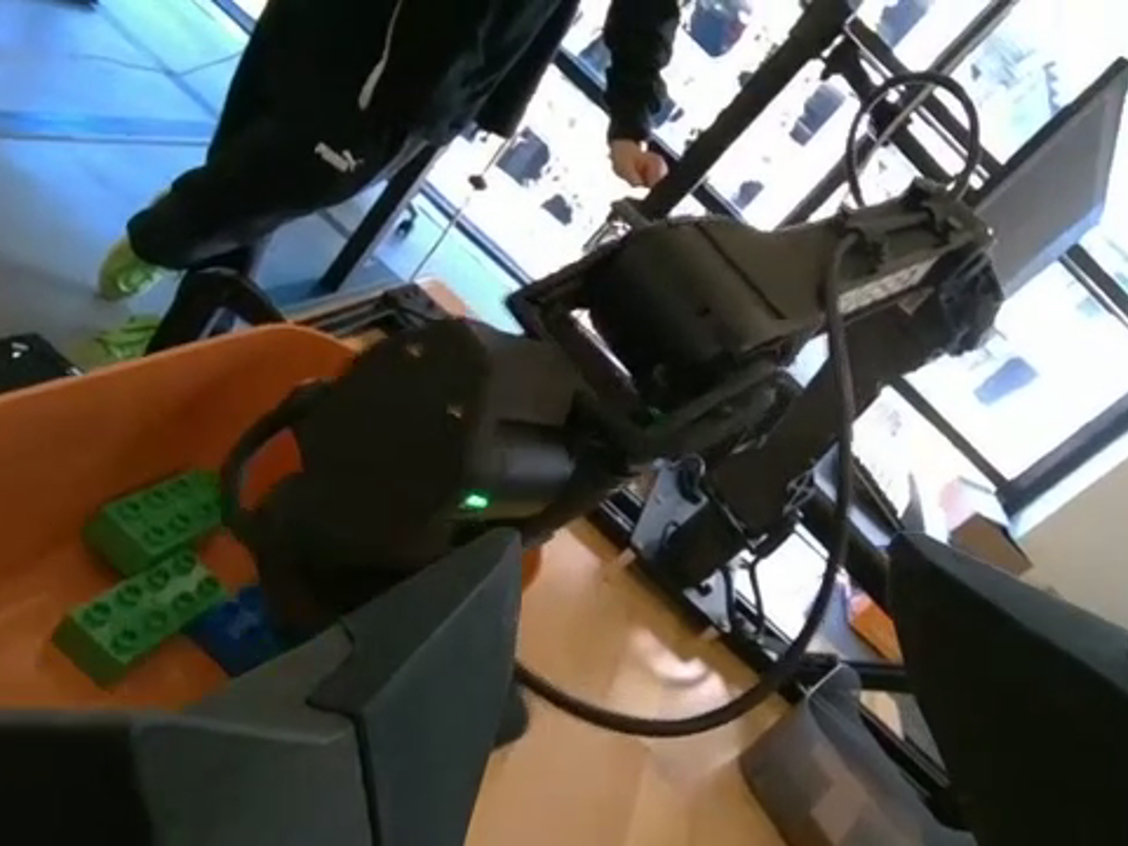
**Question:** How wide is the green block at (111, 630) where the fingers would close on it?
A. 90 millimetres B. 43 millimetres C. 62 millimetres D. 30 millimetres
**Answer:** D.

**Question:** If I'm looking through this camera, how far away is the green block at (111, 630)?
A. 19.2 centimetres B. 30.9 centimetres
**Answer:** B.

